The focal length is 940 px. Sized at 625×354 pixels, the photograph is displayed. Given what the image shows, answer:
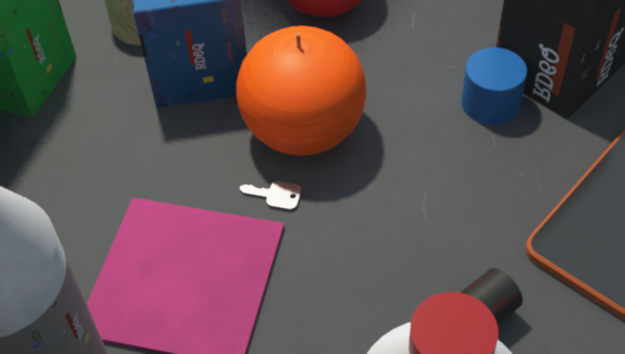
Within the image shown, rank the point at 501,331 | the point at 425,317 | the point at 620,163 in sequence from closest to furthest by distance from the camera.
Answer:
the point at 425,317
the point at 501,331
the point at 620,163

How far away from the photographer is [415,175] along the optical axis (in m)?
0.583

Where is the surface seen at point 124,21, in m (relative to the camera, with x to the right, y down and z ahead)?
(-0.129, -0.106, 0.646)

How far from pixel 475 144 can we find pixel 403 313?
13.3 centimetres

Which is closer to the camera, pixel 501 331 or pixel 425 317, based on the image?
pixel 425 317

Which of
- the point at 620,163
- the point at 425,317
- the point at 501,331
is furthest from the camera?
the point at 620,163

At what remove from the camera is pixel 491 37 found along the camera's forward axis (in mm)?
657

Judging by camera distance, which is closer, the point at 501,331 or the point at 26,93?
the point at 501,331

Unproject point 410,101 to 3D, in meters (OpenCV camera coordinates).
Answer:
(0.065, -0.050, 0.622)

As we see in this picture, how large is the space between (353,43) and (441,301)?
0.356m

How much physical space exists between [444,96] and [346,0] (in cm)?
9.5

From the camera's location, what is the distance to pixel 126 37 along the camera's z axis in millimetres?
658

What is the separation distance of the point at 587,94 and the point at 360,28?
164 mm

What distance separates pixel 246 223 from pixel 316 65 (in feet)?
0.335

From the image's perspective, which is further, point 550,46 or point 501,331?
point 550,46

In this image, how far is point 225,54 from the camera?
1.960ft

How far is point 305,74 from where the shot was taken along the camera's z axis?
54.3 cm

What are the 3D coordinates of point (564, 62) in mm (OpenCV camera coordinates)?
(154, -70, 578)

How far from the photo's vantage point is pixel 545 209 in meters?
0.565

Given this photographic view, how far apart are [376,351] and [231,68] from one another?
0.287 metres

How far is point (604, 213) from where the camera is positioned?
0.551m

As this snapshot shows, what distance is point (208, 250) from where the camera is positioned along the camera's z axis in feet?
1.802

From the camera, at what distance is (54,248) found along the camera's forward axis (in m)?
0.394
